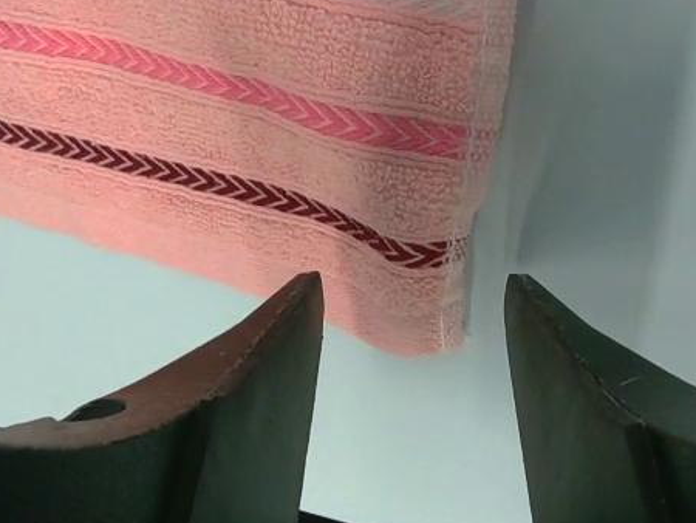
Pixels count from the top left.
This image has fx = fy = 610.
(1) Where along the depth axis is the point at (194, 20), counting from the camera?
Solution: It's roughly 6.1 inches from the lens.
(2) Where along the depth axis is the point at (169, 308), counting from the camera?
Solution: It's roughly 8.4 inches from the lens.
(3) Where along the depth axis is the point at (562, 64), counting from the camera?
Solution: It's roughly 5.6 inches from the lens.
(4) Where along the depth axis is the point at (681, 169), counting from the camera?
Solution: It's roughly 5.5 inches from the lens.
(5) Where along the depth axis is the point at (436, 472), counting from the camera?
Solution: It's roughly 7.5 inches from the lens.
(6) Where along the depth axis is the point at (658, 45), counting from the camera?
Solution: It's roughly 5.3 inches from the lens.
